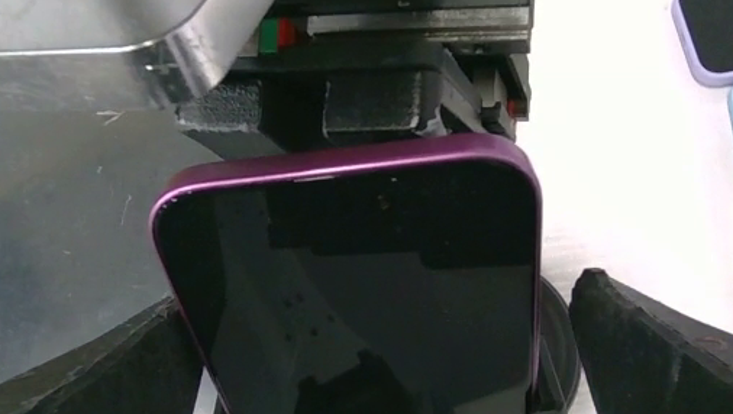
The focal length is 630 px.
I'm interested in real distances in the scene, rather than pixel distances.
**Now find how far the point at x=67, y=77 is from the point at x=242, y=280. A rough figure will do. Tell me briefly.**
6 centimetres

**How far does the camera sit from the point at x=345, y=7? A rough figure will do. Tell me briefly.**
Depth: 12 centimetres.

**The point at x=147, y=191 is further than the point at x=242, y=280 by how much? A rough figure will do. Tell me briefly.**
37 centimetres behind.

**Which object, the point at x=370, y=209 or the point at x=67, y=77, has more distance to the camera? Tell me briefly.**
The point at x=370, y=209 is the more distant one.

